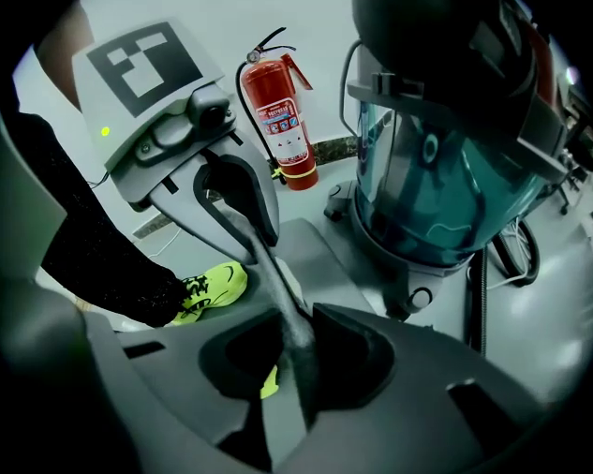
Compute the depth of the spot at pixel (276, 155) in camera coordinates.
I'd say 42 cm.
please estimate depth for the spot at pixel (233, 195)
The camera is 14 cm from the spot at pixel (233, 195).
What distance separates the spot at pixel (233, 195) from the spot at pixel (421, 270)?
30 cm or so.
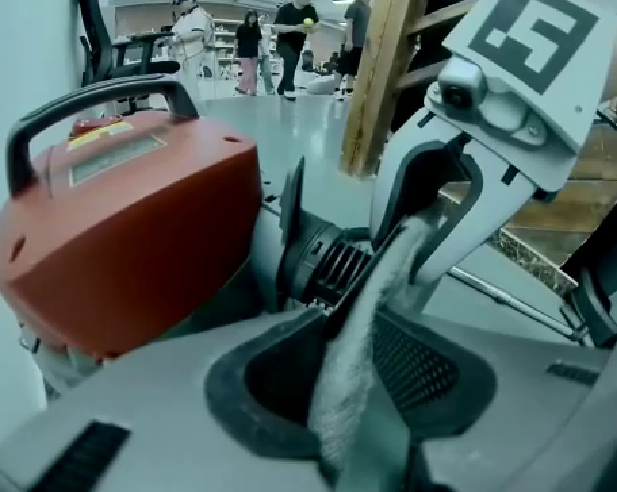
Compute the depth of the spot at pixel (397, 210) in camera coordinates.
I'd say 14 cm.
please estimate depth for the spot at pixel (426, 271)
The camera is 12 cm from the spot at pixel (426, 271).
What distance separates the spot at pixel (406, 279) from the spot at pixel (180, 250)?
13 cm or so.
